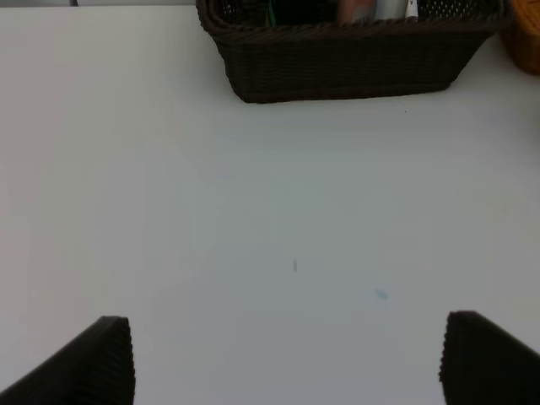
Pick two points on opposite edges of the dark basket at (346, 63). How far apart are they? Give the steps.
True size: about 24.7 cm
Opposite edges: (218, 51), (475, 51)
Apparent size = 475 - 218 = 257 px
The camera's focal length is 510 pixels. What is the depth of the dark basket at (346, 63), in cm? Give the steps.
Depth = focal length * true size / apparent size = 510 * 24.7 / 257 = 49.0 cm
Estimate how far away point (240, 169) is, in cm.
47.9
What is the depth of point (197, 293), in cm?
40.5
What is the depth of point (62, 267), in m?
0.412
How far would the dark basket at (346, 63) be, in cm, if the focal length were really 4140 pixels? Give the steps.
Depth = focal length * true size / apparent size = 4140 * 24.7 / 257 = 397.9 cm
